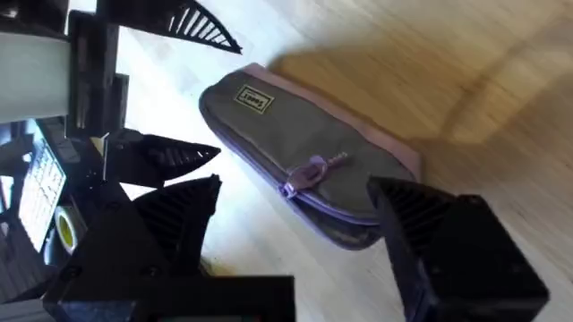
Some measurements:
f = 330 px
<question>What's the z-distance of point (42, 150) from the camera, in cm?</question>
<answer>approximately 68.4 cm</answer>
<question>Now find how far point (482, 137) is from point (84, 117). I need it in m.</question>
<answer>approximately 0.318 m</answer>
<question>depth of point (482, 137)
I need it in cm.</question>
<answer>approximately 25.6 cm</answer>
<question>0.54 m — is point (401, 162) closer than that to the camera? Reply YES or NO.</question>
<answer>YES</answer>
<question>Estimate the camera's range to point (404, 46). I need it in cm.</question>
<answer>approximately 27.8 cm</answer>
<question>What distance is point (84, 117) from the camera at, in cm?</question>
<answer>approximately 26.6 cm</answer>
